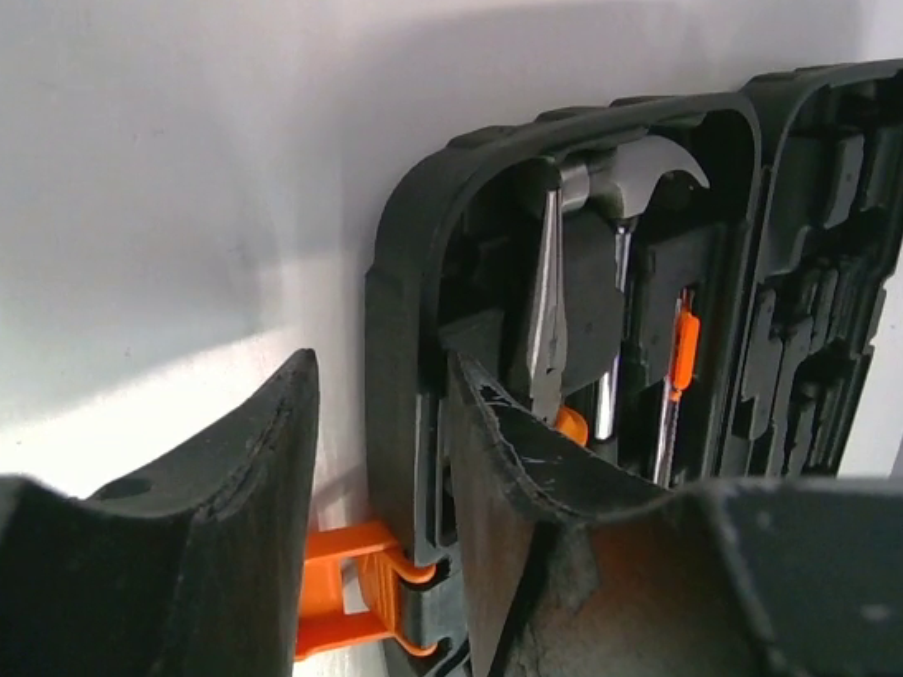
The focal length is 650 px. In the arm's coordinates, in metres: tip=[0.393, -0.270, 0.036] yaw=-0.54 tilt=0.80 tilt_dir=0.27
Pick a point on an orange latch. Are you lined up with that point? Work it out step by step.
Orange latch: at (327, 628)
Where the gripper would land if lowered vertically: (327, 334)
Error right in the picture: about -0.008 m
Error up in the picture: about -0.090 m
Picture right, in the arm's axes = (cos(yaw), sin(yaw)) = (cos(-0.54), sin(-0.54)) = (0.858, -0.514)
Picture up, in the arm's axes = (-sin(yaw), cos(yaw)) = (0.514, 0.858)
Move = error right * picture right + error up * picture up = -0.008 * (0.858, -0.514) + (-0.090) * (0.514, 0.858) = (-0.053, -0.073) m
Goal = tip + move = (0.393, -0.270) + (-0.053, -0.073) = (0.340, -0.343) m
Distance to move = sqrt((-0.053)^2 + (-0.073)^2) = 0.090 m
Lined up (within 0.02 m)? 0.090 >= 0.02, so no
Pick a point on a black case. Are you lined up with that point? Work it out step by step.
Black case: at (786, 248)
Where the gripper would land if lowered vertically: (327, 334)
Error right in the picture: about 0.220 m
Error up in the picture: about -0.011 m (as if seen from straight overhead; perspective puts the point's pixel above the landing spot)
Picture right, in the arm's axes = (cos(yaw), sin(yaw)) = (cos(-0.54), sin(-0.54)) = (0.858, -0.514)
Picture up, in the arm's axes = (-sin(yaw), cos(yaw)) = (0.514, 0.858)
Move = error right * picture right + error up * picture up = 0.220 * (0.858, -0.514) + (-0.011) * (0.514, 0.858) = (0.183, -0.123) m
Goal = tip + move = (0.393, -0.270) + (0.183, -0.123) = (0.576, -0.393) m
Distance to move = sqrt(0.183^2 + (-0.123)^2) = 0.220 m
Lined up (within 0.02 m)? 0.220 >= 0.02, so no
